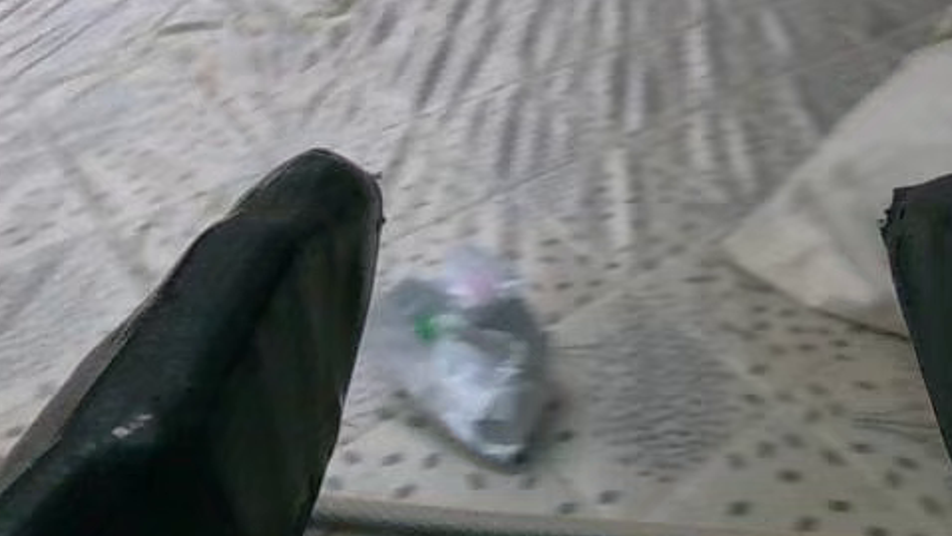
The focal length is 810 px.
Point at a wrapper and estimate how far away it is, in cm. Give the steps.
Position in the image: (463, 351)
Opposite edges: (403, 279), (543, 418)
Size in pixels = √((543 - 403)² + (418 - 279)²) = 197 px
Physical size ≈ 8.2 cm
Distance = focal length · physical size / size in pixels = 810 · 8.2 / 197 = 33.7 cm
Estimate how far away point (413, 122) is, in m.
0.546
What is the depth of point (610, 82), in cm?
60.8
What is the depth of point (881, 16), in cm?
74.1
